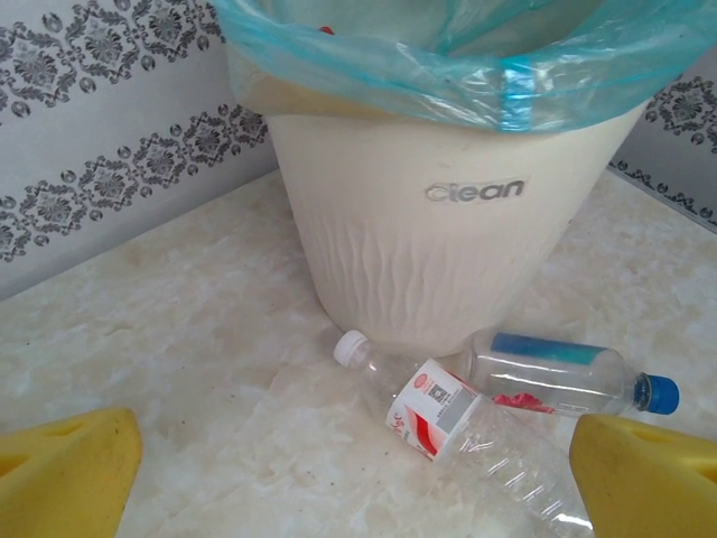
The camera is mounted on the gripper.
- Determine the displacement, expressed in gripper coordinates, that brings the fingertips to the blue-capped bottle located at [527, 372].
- 5.5 inches to the right, 6.2 inches down, 8.5 inches forward
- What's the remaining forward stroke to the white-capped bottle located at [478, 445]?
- 6.5 inches
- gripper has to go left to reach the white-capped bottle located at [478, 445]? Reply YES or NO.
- NO
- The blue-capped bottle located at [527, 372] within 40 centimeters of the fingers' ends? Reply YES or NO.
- YES
